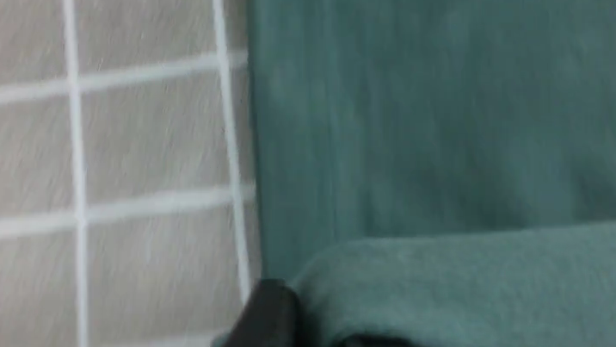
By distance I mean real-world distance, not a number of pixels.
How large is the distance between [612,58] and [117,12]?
147 mm

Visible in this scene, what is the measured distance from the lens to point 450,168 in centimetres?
22.1

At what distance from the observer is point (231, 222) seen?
226mm

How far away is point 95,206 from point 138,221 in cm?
1.4

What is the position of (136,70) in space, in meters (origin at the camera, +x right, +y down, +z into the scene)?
(-0.053, -0.032, 0.237)

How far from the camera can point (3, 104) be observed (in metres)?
0.239

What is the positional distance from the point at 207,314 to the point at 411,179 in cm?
7.0

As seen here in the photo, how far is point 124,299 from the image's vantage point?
0.226 m

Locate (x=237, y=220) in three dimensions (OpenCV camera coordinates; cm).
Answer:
(-2.1, 1.4, 22.6)

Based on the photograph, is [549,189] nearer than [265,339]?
No

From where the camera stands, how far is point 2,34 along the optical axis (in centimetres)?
24.2

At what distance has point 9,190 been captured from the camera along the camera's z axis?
0.234m

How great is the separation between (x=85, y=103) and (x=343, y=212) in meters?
0.086

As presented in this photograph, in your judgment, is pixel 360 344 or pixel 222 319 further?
pixel 222 319

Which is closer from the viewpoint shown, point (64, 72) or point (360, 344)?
point (360, 344)

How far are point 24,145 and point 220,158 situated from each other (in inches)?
2.40

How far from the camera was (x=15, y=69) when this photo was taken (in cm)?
24.0

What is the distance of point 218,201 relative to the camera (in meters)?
0.228

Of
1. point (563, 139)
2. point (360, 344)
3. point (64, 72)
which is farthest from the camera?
point (64, 72)

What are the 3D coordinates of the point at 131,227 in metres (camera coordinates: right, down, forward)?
(-0.052, 0.016, 0.229)

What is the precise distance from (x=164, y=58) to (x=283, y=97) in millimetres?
40

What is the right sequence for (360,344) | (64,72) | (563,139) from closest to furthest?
(360,344) → (563,139) → (64,72)

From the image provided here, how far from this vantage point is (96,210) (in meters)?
0.231
